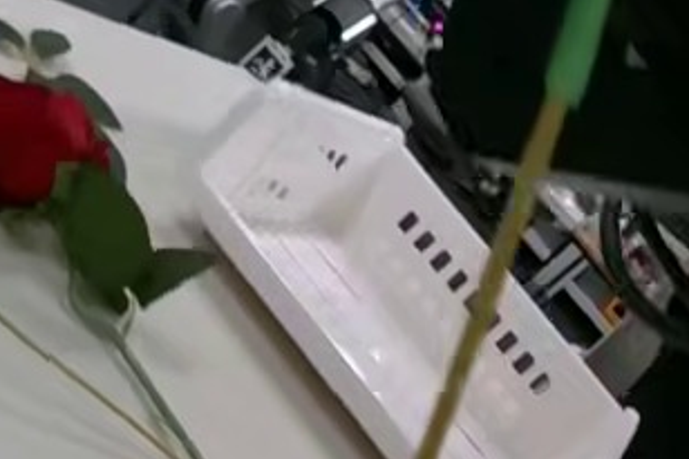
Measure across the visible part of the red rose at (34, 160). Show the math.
Physical span ≈ 6.2 cm
Opposite edges: (34, 83), (34, 204)
Span in the image = 204 − 83 = 121 px
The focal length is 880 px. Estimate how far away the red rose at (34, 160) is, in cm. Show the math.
Distance from the camera = focal length × physical span / span in the image = 880 × 6.2 / 121 = 45.1 cm
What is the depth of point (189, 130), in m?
0.772
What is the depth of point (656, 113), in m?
0.133
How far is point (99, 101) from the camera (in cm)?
65.5
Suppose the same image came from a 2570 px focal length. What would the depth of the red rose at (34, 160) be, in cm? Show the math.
Distance from the camera = focal length × physical span / span in the image = 2570 × 6.2 / 121 = 131.7 cm
